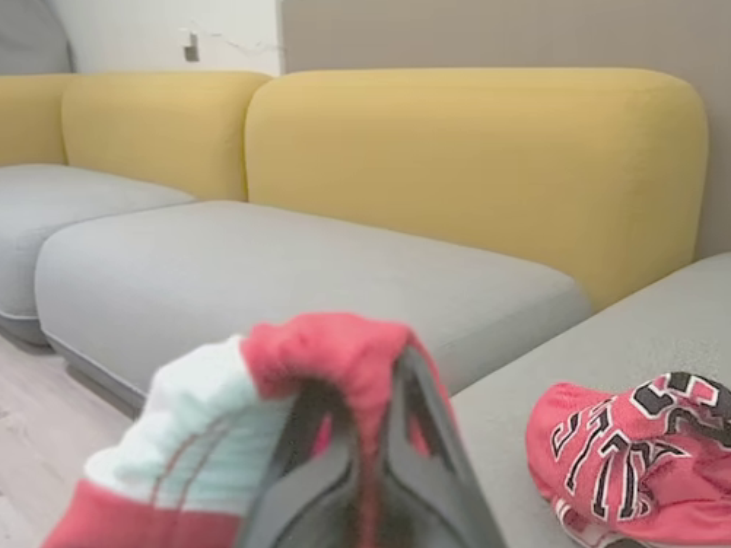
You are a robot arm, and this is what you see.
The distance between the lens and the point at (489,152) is 4.6 ft.
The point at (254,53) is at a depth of 7.8 ft.
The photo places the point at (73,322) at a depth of 5.1 ft.
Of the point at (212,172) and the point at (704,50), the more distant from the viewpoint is the point at (212,172).
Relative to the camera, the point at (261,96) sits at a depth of 6.5 ft.
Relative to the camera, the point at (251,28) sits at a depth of 7.8 ft.
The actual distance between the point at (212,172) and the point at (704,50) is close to 4.4 ft.
